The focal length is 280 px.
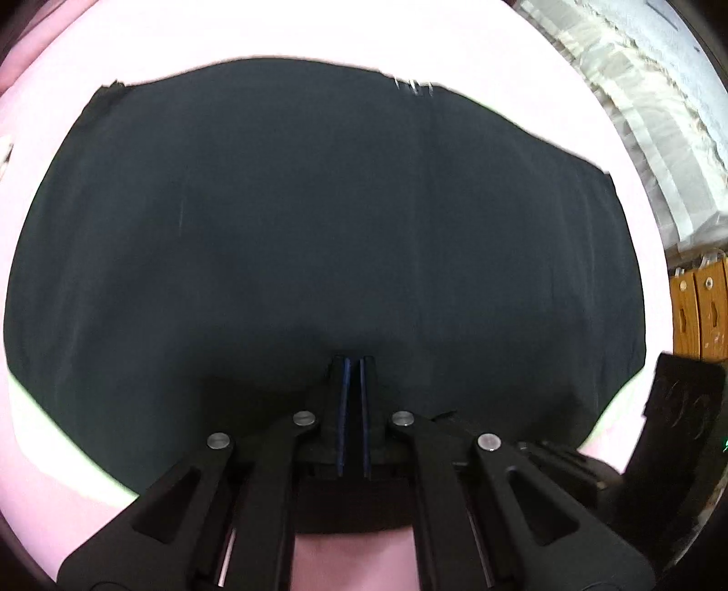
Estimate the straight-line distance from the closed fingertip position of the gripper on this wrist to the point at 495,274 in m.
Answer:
0.086

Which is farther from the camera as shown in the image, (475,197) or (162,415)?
(475,197)

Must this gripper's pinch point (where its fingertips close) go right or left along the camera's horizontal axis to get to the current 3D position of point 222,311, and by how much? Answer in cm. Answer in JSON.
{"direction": "left", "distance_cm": 5.6}

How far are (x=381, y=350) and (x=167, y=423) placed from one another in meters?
0.104

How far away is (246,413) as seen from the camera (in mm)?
107

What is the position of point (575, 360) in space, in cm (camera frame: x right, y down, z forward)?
(14.3, 4.4, 13.9)

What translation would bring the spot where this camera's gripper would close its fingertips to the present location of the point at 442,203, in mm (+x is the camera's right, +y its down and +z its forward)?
(43, -81, 1)

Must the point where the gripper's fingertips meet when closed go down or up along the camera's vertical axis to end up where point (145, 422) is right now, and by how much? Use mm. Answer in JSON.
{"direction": "down", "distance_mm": 23}

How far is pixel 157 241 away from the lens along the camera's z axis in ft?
0.341

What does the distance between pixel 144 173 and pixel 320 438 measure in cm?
14.3

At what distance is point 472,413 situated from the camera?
12.5 cm

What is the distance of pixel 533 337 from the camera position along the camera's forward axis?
0.448 ft

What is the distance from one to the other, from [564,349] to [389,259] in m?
0.129

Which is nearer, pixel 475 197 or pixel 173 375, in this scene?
pixel 173 375

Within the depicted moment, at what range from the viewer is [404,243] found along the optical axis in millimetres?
125

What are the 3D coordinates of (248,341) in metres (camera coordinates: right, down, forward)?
(-0.046, 0.020, 0.109)

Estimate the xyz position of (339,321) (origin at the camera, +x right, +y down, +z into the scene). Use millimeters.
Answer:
(-8, 11, 119)

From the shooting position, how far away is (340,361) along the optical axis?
11.1 centimetres

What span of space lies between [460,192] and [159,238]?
0.153 metres

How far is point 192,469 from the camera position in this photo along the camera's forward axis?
0.049 meters

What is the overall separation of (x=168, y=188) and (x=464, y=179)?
0.154 meters

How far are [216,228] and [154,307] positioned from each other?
46mm

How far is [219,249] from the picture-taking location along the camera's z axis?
4.33 inches

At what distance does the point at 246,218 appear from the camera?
11.2 cm
